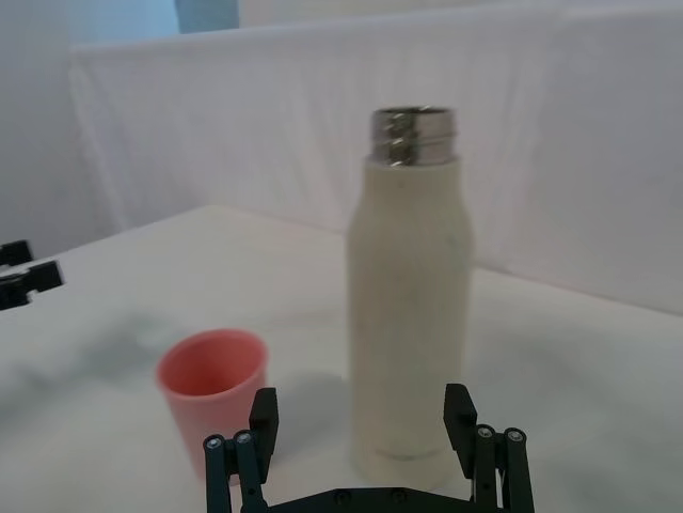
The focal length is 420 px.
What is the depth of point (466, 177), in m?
0.50
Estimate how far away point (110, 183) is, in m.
1.03
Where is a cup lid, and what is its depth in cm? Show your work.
Position in the image: (414, 138)
Opposite edges: (372, 135), (455, 135)
Apparent span = 455 - 372 = 83 px
Physical span ≈ 3.8 cm
Distance from the camera = focal length · physical span / apparent span = 420 · 3.8 / 83 = 19.2 cm
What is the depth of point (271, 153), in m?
0.68
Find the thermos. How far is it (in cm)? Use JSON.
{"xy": [409, 311], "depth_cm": 21.1}
